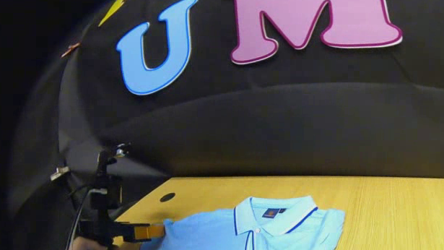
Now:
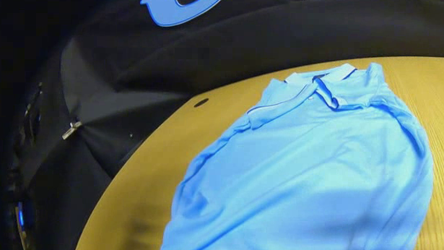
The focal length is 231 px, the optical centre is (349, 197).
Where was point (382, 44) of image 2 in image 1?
[364, 158]
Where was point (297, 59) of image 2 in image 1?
[268, 166]
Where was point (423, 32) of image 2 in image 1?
[418, 144]
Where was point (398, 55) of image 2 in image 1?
[383, 173]
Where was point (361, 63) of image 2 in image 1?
[332, 185]
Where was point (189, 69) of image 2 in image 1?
[163, 150]
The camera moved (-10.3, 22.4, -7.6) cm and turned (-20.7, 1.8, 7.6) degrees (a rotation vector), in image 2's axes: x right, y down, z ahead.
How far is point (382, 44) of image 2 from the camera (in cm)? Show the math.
Match in image 1: (364, 158)
Lens distortion: too large to triangulate
Depth by eye ≈ 53.1 cm
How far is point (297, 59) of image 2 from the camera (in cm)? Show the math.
Match in image 1: (268, 166)
Lens distortion: too large to triangulate
Depth by eye ≈ 58.8 cm
